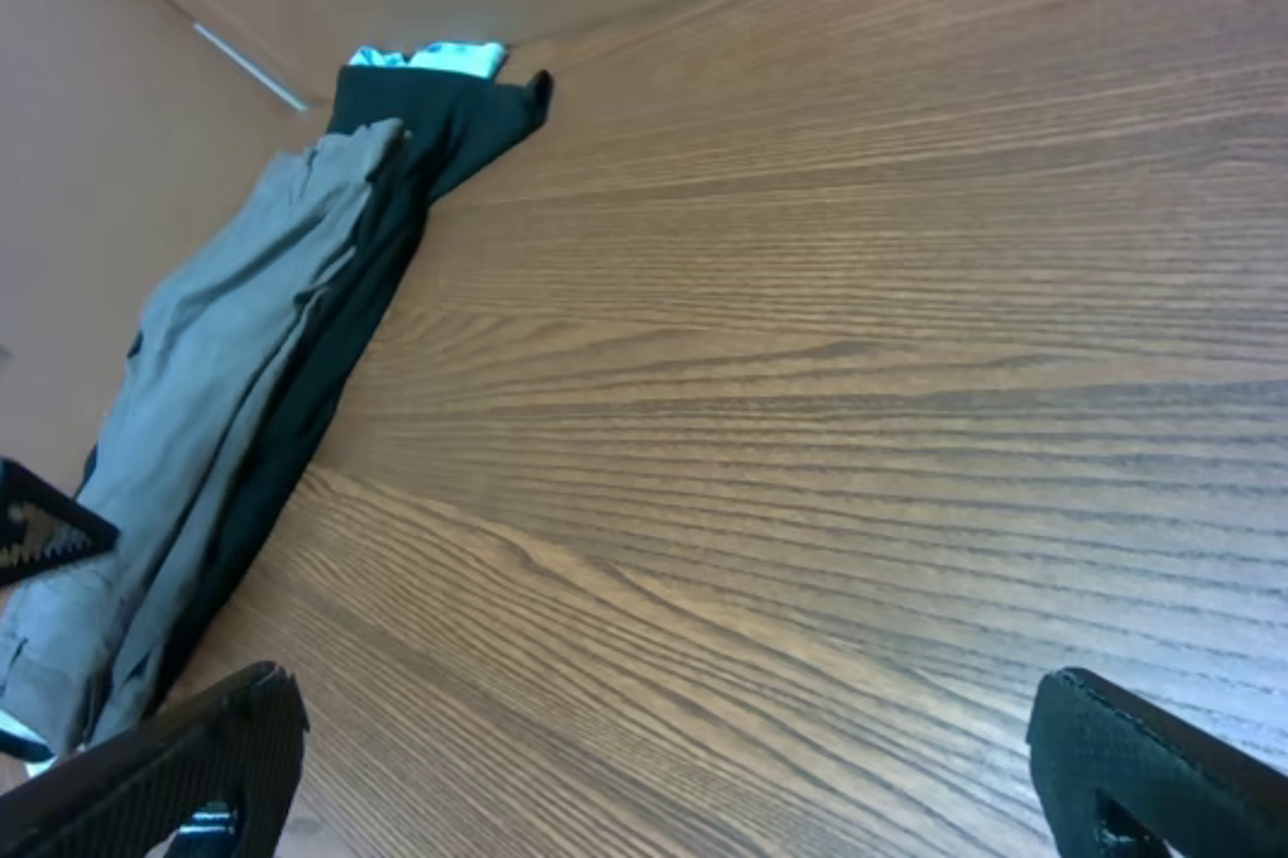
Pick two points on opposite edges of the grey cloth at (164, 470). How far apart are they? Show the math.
Actual span ≈ 48.7 cm
Edges: (23, 727), (351, 134)
Span in pixels = √((351 − 23)² + (727 − 134)²) = 678 px
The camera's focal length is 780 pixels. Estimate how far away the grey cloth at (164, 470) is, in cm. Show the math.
Distance = focal length × actual span ÷ span in pixels = 780 × 48.7 ÷ 678 = 56.0 cm
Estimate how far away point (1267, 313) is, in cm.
24.4
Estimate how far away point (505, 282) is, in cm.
49.6
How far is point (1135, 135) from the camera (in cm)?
29.7
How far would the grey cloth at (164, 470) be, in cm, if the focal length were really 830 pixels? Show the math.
Distance = focal length × actual span ÷ span in pixels = 830 × 48.7 ÷ 678 = 59.6 cm
